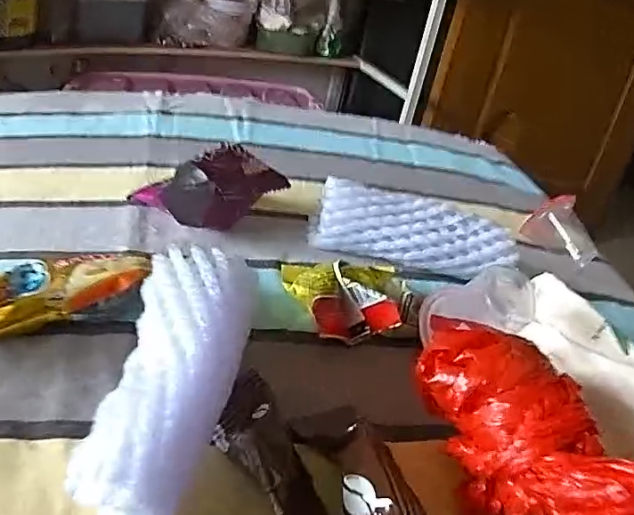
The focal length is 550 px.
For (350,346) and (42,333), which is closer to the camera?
(42,333)

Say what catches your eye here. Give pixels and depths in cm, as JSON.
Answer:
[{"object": "white foam sleeve", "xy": [169, 382], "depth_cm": 14.6}, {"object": "gold snack wrapper", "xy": [0, 302], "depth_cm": 18.3}, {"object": "purple packet", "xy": [218, 182], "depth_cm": 25.1}]

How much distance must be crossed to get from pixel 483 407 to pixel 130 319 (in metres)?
0.138

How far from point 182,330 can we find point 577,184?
65.37 inches

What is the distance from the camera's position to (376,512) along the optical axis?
0.455 ft

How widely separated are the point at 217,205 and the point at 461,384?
14.4 centimetres

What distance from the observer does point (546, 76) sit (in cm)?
130.6

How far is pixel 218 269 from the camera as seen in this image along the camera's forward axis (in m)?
0.193

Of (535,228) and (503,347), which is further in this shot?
(535,228)

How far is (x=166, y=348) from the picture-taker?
0.157m

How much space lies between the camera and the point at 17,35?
39.48 inches

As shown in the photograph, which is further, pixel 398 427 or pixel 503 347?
pixel 398 427

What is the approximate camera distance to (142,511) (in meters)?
0.118

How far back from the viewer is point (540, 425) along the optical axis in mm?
149

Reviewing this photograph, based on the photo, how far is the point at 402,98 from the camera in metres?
1.212

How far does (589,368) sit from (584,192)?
5.208 ft

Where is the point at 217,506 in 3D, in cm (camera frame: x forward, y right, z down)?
(14.9, -2.9, 7.3)

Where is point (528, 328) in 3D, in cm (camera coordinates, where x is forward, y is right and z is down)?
(23.4, 9.6, 2.9)
